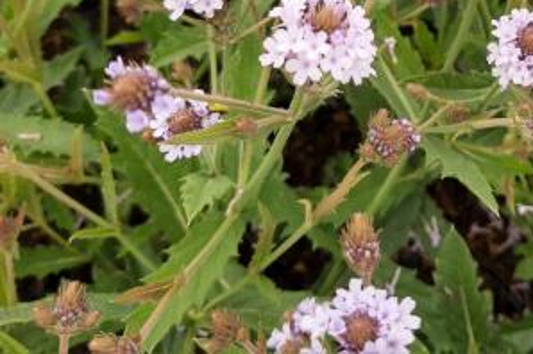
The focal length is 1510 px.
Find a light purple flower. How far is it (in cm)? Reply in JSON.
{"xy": [321, 40], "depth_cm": 48.0}
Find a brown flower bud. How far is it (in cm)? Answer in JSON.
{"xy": [360, 245], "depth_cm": 50.2}
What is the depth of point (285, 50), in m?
0.480
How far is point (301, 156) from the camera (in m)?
0.746
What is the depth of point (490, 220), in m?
0.729
